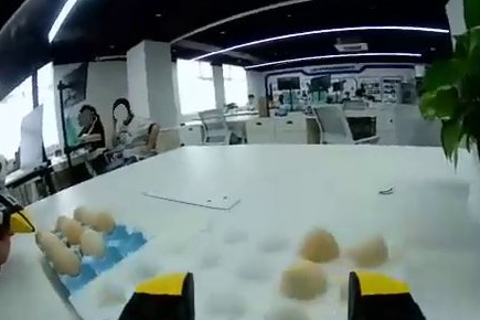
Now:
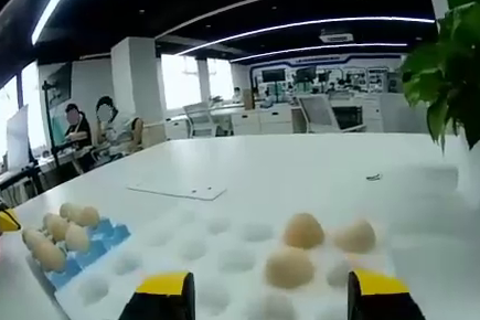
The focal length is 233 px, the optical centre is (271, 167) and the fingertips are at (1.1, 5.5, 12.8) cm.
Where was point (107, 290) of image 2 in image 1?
[123, 296]
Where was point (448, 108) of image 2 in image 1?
[462, 125]
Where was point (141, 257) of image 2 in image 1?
[158, 265]
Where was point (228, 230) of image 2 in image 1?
[244, 240]
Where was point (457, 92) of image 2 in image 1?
[471, 109]
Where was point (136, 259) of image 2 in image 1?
[152, 267]
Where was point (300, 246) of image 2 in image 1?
[315, 260]
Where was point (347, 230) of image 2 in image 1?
[360, 244]
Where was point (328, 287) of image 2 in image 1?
[341, 299]
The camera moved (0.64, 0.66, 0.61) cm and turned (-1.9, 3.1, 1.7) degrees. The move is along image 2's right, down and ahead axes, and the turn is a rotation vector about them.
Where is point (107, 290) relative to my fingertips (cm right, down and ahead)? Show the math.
Same point in image 1: (123, 296)
Lens distortion: too large to triangulate
Estimated depth ≈ 15.5 cm
Right of the camera ≈ -15.4 cm
Down from the camera ≈ 11.6 cm
From the fingertips = (right, down, depth) − fingertips = (-15.4, 11.6, 15.5) − (1.1, 5.5, 12.8) = (-16.5, 6.1, 2.7) cm
Is that point where the fingertips would close? no
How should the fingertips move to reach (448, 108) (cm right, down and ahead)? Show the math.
Same point in image 1: (462, 125)
Lens distortion: too large to triangulate
Estimated depth ≈ 21.4 cm
Right of the camera ≈ 21.2 cm
Down from the camera ≈ -7.1 cm
From the fingertips = (right, down, depth) − fingertips = (21.2, -7.1, 21.4) − (1.1, 5.5, 12.8) = (20.1, -12.6, 8.6) cm
Is that point where the fingertips would close? no
